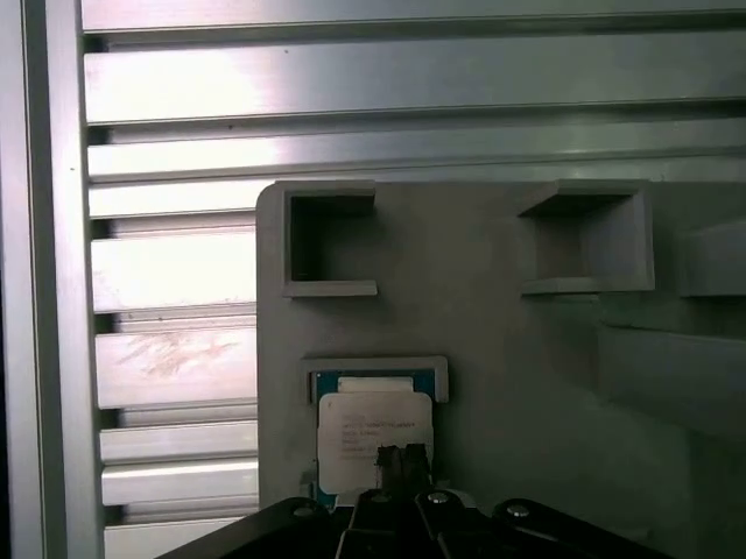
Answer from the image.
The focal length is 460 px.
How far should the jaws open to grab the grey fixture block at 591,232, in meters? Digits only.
0.047
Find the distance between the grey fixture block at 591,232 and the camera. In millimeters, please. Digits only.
183
